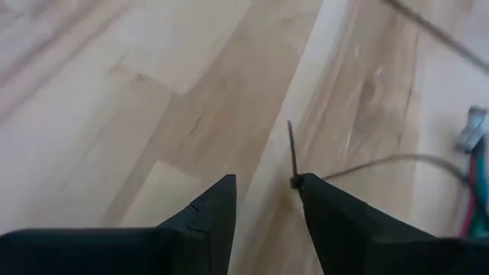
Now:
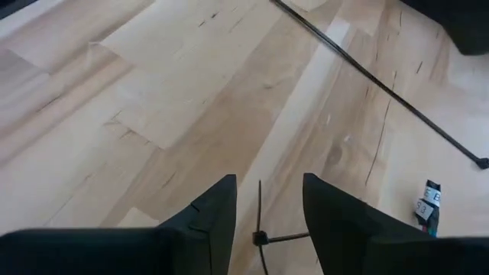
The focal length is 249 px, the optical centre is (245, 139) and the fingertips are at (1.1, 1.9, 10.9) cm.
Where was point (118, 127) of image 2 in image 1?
[126, 74]
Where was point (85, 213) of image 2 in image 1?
[105, 171]
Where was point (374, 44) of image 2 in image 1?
out of view
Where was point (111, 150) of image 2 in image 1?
[122, 98]
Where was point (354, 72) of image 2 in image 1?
[377, 0]
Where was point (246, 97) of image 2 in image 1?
[266, 31]
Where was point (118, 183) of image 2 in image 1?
[136, 135]
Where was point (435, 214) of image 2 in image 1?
[482, 141]
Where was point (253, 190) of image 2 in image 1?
[286, 134]
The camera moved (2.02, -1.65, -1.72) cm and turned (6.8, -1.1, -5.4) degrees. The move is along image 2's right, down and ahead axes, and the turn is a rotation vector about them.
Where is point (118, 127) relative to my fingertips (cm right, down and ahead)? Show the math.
Match in image 1: (126, 74)
Lens distortion: small
With the camera's turn undone = (126, 74) rotated by (-6.8, 1.1, 5.4) degrees = (140, 95)
Parallax in y = 95 - 127 = -32 px
Pixels from centre = 95 - 139 = -44 px
Depth = (focal length * move down - pixels from centre * move ahead) / parallax = (249 * (-1.65) - (-44) * (-1.72)) / (-32) = (-410.85 - 75.68) / (-32) = -486.53 / (-32) = 15.2 cm
Right of the camera = (x - centre x) * depth / focal length = (118 - 245) * 15.2 / 249 = -7.8 cm
Down from the camera = (y - centre y) * depth / focal length = (127 - 139) * 15.2 / 249 = -0.7 cm
Offset = (right, down, depth) - fingertips = (-7.8, -0.7, 15.2) - (1.1, 1.9, 10.9) = (-8.9, -2.6, 4.3) cm
Between the fingers? no
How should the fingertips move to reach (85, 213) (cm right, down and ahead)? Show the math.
Match in image 1: (105, 171)
Lens distortion: small
With the camera's turn undone = (105, 171) rotated by (-6.8, 1.1, 5.4) degrees = (105, 188)
Parallax in y = 188 - 213 = -25 px
Pixels from centre = 188 - 139 = 49 px
Depth = (focal length * move down - pixels from centre * move ahead) / parallax = (249 * (-1.65) - 49 * (-1.72)) / (-25) = (-410.85 - (-84.28)) / (-25) = -326.57 / (-25) = 13.1 cm
Right of the camera = (x - centre x) * depth / focal length = (85 - 245) * 13.1 / 249 = -8.4 cm
Down from the camera = (y - centre y) * depth / focal length = (213 - 139) * 13.1 / 249 = 3.9 cm
Offset = (right, down, depth) - fingertips = (-8.4, 3.9, 13.1) - (1.1, 1.9, 10.9) = (-9.5, 2.0, 2.2) cm
Between the fingers? no
